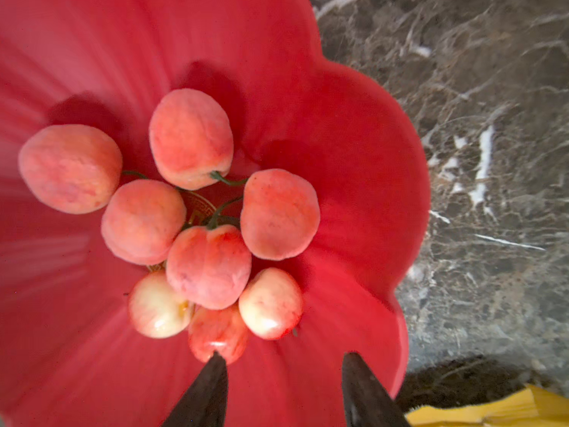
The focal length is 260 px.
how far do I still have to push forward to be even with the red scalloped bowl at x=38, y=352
4.0 cm
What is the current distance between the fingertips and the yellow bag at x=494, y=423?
15.0 cm
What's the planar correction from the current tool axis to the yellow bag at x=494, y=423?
right: 12.4 cm; down: 8.0 cm
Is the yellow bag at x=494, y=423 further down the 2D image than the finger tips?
yes
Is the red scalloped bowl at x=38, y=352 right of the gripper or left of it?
left
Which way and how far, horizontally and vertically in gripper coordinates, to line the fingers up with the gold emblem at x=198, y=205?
left: 5.3 cm; up: 2.7 cm
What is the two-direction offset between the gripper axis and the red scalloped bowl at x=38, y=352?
left: 14.6 cm; down: 4.4 cm
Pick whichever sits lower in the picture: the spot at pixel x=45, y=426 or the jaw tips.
the spot at pixel x=45, y=426
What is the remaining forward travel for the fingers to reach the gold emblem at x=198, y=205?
8.1 cm
